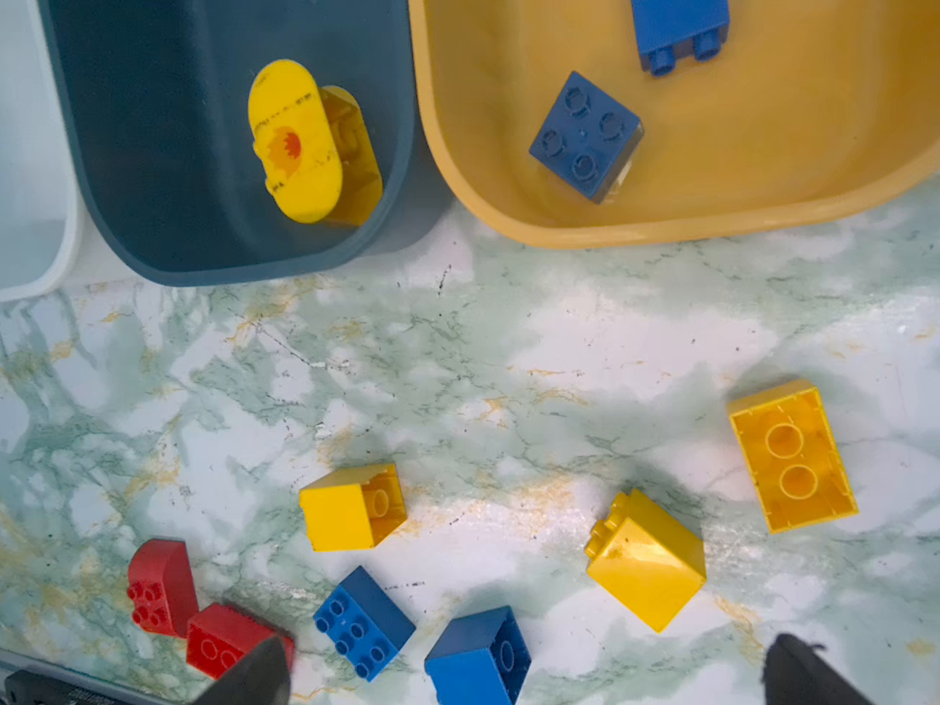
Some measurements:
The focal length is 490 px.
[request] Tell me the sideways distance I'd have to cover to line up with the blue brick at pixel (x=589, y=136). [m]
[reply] right by 0.029
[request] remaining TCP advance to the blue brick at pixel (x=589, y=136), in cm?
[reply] 14.5
